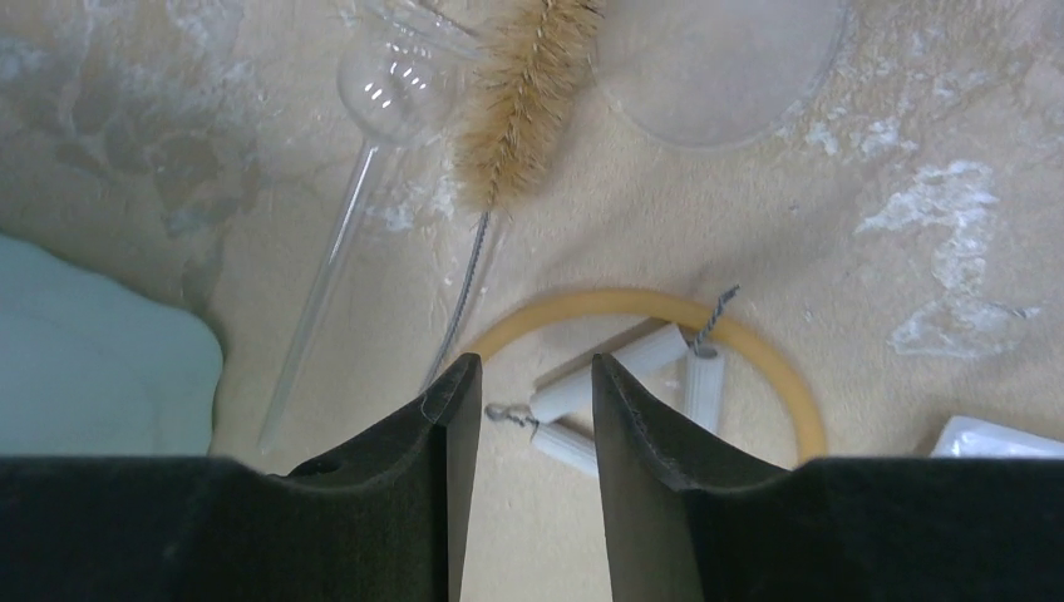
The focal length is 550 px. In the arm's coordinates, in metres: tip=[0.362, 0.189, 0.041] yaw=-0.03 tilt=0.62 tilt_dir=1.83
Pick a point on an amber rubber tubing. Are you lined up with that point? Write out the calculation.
Amber rubber tubing: pixel (607, 301)
Spot straight below the gripper: (555, 330)
Offset right in the image: about 0.017 m
Offset up in the image: about 0.012 m
Image right, in the arm's axes = (cos(yaw), sin(yaw)) = (cos(-0.03), sin(-0.03)) = (1.000, -0.030)
Image up, in the arm's axes = (-sin(yaw), cos(yaw)) = (0.030, 1.000)
Move = offset right * image right + offset up * image up = 0.017 * (1.000, -0.030) + 0.012 * (0.030, 1.000) = (0.017, 0.011) m
Goal = tip + move = (0.362, 0.189) + (0.017, 0.011) = (0.379, 0.200) m
Distance to move = sqrt(0.017^2 + 0.011^2) = 0.02025 m
Lined up (within 0.02 m)? 0.02025 >= 0.02, so no
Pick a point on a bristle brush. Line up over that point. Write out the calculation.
Bristle brush: pixel (530, 75)
Spot straight below the gripper: (555, 330)
Offset right in the image: about -0.006 m
Offset up in the image: about 0.076 m
Image right, in the arm's axes = (cos(yaw), sin(yaw)) = (cos(-0.03), sin(-0.03)) = (1.000, -0.030)
Image up, in the arm's axes = (-sin(yaw), cos(yaw)) = (0.030, 1.000)
Move = offset right * image right + offset up * image up = -0.006 * (1.000, -0.030) + 0.076 * (0.030, 1.000) = (-0.004, 0.076) m
Goal = tip + move = (0.362, 0.189) + (-0.004, 0.076) = (0.358, 0.265) m
Distance to move = sqrt((-0.004)^2 + 0.076^2) = 0.076 m
Already lined up (within 0.02 m)? 0.076 >= 0.02, so no
